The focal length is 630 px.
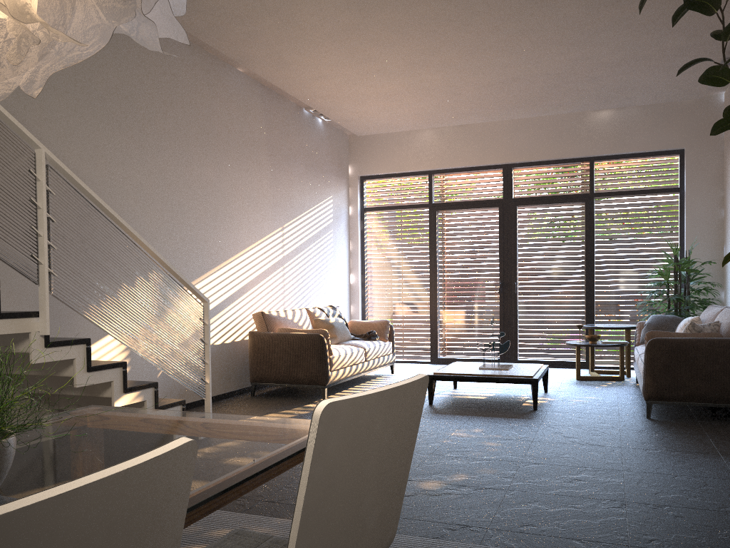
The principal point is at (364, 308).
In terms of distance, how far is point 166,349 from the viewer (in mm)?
4310

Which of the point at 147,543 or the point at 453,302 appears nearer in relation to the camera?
the point at 147,543

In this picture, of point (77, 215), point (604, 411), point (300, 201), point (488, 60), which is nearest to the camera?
point (77, 215)

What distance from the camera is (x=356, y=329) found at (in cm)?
839

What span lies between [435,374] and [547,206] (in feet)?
13.2

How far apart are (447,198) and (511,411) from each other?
4.54 metres

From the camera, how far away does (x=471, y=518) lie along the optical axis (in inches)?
120

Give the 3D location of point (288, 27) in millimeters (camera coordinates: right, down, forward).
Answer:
(-670, -2457, 5519)

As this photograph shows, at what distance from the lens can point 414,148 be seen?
9444 mm

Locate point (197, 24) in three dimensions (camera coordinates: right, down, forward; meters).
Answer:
(-1.45, -2.44, 5.44)

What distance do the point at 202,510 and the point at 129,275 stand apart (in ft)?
9.91

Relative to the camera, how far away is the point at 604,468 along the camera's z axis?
3.88 metres

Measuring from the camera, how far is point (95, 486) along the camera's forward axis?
643mm

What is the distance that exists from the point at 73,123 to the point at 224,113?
83.1 inches

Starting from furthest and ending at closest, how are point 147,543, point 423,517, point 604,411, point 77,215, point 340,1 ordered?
point 604,411 > point 340,1 > point 77,215 > point 423,517 > point 147,543

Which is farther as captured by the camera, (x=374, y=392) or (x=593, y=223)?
(x=593, y=223)

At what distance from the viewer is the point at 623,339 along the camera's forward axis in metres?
8.64

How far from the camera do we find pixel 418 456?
166 inches

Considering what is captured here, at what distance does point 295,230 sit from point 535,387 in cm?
384

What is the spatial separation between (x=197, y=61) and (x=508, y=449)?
4.69m

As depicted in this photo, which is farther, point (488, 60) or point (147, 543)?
point (488, 60)

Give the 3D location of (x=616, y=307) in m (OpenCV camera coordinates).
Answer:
(3.45, -0.01, 8.66)

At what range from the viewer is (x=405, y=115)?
835cm
